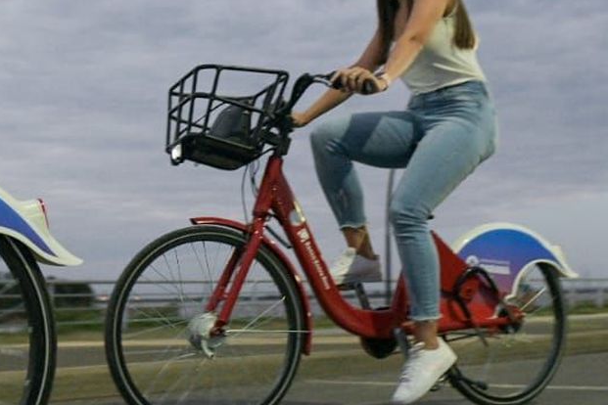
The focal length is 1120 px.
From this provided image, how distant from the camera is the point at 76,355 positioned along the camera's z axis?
644 cm

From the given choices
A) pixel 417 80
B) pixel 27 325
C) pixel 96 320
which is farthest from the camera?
pixel 417 80

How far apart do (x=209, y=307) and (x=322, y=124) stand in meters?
1.04

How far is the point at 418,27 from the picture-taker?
15.5ft

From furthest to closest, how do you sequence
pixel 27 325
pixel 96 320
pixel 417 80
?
pixel 417 80 > pixel 96 320 > pixel 27 325

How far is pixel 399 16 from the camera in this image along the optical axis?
504cm

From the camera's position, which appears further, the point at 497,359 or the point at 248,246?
the point at 497,359

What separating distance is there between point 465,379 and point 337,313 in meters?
0.84

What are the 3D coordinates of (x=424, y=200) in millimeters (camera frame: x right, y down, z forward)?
(540, -11, 5008)

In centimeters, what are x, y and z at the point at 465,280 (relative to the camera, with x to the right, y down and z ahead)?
(81, 39, 556)

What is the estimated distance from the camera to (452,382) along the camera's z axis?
5322mm

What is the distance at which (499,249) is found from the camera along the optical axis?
583 cm

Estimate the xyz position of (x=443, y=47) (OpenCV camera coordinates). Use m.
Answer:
(0.62, -0.69, 4.99)

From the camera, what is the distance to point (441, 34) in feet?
16.3

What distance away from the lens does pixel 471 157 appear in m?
5.10

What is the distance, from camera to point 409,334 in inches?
200

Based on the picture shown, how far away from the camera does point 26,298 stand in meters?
3.08

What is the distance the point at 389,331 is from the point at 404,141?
0.88 m

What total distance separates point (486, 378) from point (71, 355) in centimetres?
237

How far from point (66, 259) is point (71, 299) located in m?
0.65

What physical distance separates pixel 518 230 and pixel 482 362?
779 mm

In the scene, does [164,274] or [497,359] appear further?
[497,359]

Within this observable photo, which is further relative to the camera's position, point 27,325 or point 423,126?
point 423,126
